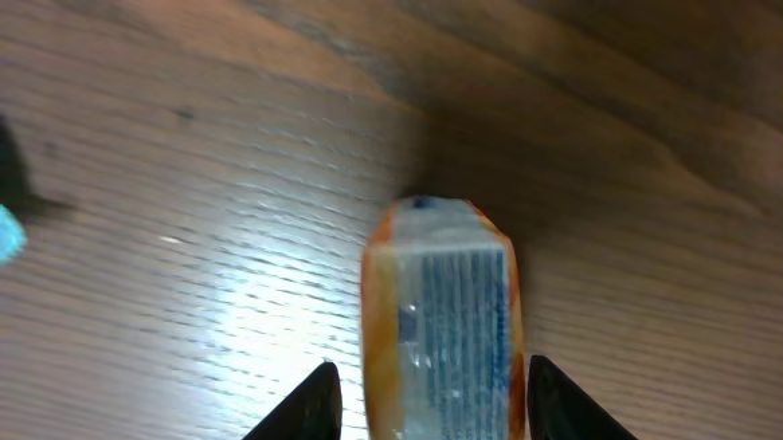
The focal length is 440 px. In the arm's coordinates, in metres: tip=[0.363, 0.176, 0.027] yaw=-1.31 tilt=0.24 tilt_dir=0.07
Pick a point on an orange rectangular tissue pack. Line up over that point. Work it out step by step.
Orange rectangular tissue pack: at (443, 342)
Spot straight below the gripper: (425, 399)
Offset right in the picture ≈ 0.002 m
Offset up in the picture ≈ 0.019 m
Picture right, in the arm's axes = (cos(yaw), sin(yaw)) = (cos(-1.31), sin(-1.31)) = (0.258, -0.966)
Picture up, in the arm's axes = (-sin(yaw), cos(yaw)) = (0.966, 0.258)
Move = offset right × picture right + offset up × picture up = 0.002 × (0.258, -0.966) + 0.019 × (0.966, 0.258) = (0.019, 0.003) m
New position = tip + move = (0.363, 0.176) + (0.019, 0.003) = (0.382, 0.179) m
Distance to move = √(0.019² + 0.003²) = 0.019 m
Lined up before the move (within 0.02 m)? 0.019 < 0.02, so yes
